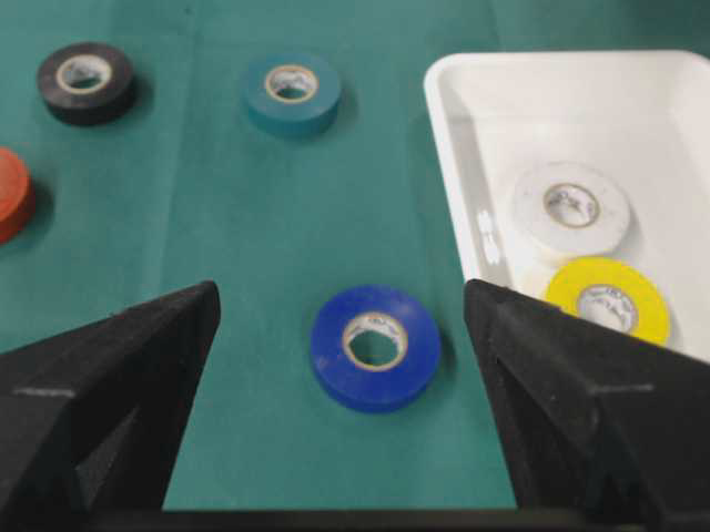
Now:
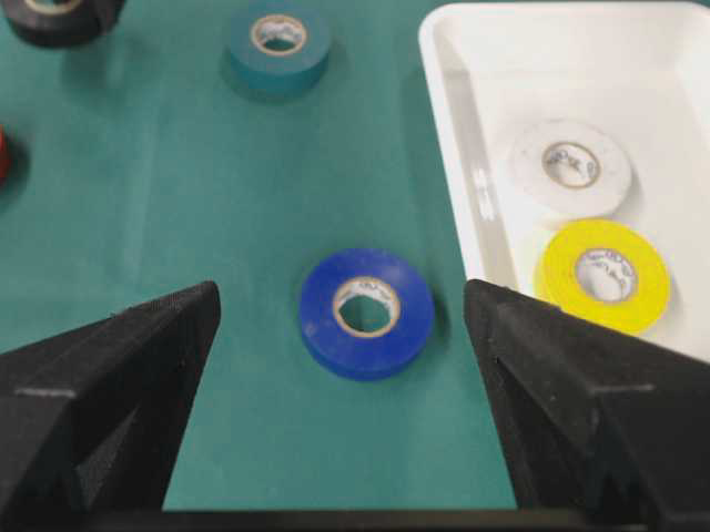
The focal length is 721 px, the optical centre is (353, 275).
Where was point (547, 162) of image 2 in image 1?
[548, 203]
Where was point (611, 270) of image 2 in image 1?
[612, 307]
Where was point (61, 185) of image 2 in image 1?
[84, 226]
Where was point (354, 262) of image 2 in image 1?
[363, 298]
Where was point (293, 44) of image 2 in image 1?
[305, 93]
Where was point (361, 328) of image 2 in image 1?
[370, 362]
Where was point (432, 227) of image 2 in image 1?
[438, 265]
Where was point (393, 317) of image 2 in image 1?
[401, 352]
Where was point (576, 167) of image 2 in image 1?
[576, 208]
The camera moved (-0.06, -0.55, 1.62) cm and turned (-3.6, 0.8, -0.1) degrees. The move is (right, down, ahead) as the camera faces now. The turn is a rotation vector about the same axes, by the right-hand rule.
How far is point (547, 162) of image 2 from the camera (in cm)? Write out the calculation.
Match in image 1: (548, 203)
Lens distortion: small
With the camera's turn undone = (548, 203) rotated by (3.6, -0.8, 0.1) degrees = (539, 158)
Parallax in x = 539 - 547 = -8 px, too small to triangulate
Depth by eye: about 45.0 cm
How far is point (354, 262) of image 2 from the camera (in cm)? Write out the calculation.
Match in image 1: (363, 298)
Lens distortion: small
With the camera's turn undone = (363, 298) rotated by (3.6, -0.8, 0.1) degrees = (353, 253)
Parallax in y = 253 - 262 = -9 px, too small to triangulate
Depth by eye: about 40.5 cm
